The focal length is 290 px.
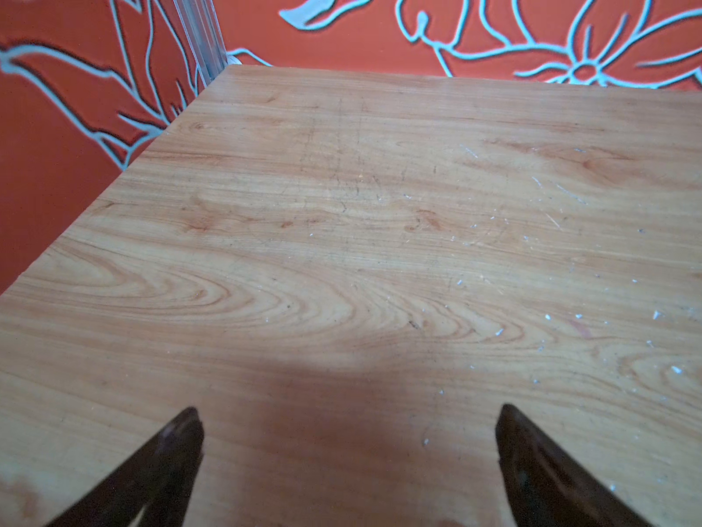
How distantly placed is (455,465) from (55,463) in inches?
7.66

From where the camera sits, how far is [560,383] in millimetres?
164

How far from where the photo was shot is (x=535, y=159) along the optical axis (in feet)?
0.903

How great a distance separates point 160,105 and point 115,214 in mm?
196

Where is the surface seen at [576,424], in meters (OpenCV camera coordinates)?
(0.112, 0.075, 0.153)

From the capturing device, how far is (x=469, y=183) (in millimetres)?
258

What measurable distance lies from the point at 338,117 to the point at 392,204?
143mm

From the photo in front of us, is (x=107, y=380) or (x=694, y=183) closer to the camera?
(x=107, y=380)

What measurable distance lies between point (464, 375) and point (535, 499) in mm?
89

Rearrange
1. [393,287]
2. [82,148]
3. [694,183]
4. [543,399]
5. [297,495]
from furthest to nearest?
1. [82,148]
2. [694,183]
3. [393,287]
4. [543,399]
5. [297,495]

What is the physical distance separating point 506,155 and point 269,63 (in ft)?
1.172

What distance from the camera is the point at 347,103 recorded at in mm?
345

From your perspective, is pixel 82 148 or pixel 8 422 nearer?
pixel 8 422

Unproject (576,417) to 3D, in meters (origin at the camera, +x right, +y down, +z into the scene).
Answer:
(0.113, 0.072, 0.154)

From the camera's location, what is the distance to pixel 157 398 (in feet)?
0.529

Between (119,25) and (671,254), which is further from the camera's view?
(119,25)

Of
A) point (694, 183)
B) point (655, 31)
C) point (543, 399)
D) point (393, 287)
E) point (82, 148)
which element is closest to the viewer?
point (543, 399)

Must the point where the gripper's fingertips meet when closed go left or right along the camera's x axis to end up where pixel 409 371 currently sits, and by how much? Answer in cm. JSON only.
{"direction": "right", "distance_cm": 3.6}

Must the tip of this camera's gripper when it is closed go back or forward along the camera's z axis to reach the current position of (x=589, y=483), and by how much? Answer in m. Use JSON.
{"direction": "back", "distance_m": 0.021}

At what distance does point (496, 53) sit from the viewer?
14.73 inches

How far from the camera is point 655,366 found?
6.62 inches

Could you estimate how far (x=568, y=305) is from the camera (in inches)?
7.49

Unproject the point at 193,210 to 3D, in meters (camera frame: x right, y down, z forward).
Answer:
(-0.134, -0.043, 0.246)

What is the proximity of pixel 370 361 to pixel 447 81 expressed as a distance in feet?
1.143

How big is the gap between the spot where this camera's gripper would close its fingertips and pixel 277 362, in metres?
0.086

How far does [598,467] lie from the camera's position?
0.143 m

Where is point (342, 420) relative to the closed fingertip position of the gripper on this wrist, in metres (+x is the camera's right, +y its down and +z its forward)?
(-0.001, 0.028, 0.059)
